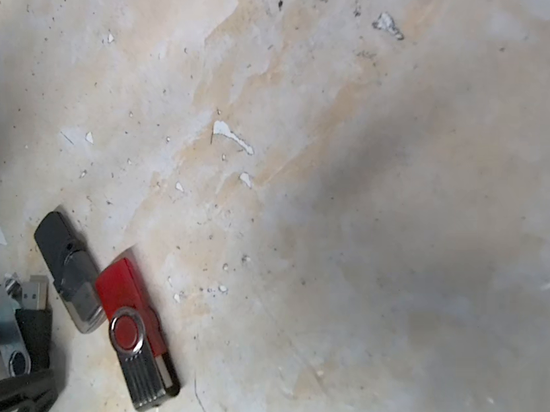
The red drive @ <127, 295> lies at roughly 6.8 inches from the camera.
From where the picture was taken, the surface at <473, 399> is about 5.2 inches away.
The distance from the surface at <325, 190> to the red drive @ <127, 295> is 3.4 inches.
